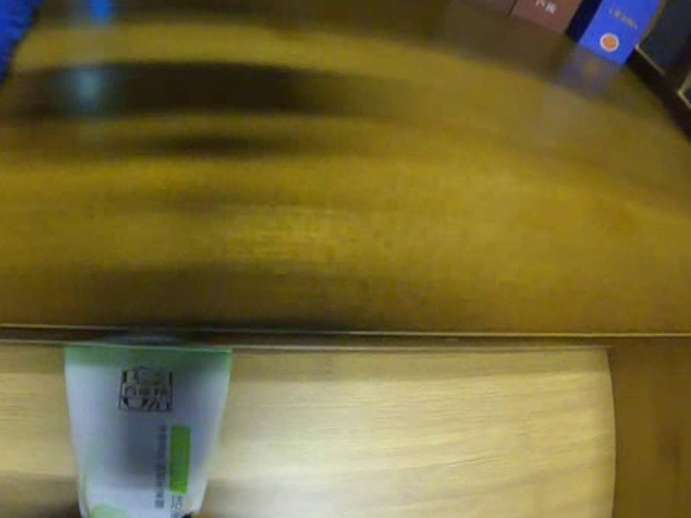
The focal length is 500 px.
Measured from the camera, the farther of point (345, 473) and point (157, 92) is point (345, 473).
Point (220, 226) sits 0.11 metres from the camera.
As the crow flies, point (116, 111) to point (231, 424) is 0.14 metres.
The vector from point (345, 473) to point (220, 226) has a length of 0.14 metres.
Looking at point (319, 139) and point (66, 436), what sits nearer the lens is point (319, 139).
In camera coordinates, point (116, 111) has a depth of 0.12 metres.
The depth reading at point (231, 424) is 0.18 metres.
